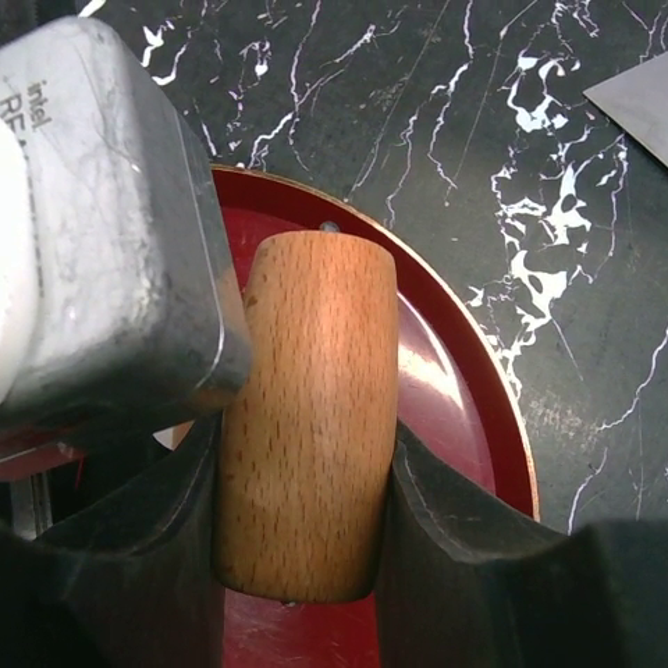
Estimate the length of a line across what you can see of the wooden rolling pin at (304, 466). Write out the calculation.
True size ≈ 6.6 cm
Edges: (290, 600), (331, 233)
Size in pixels = √((331 - 290)² + (600 - 233)²) = 369 px
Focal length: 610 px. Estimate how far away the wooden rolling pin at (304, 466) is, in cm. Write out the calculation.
Depth = focal length × true size / size in pixels = 610 × 6.6 / 369 = 10.9 cm
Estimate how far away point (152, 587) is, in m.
0.066
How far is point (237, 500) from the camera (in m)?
0.107
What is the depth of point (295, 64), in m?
0.298
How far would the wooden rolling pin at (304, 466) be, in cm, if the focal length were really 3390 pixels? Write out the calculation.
Depth = focal length × true size / size in pixels = 3390 × 6.6 / 369 = 60.6 cm
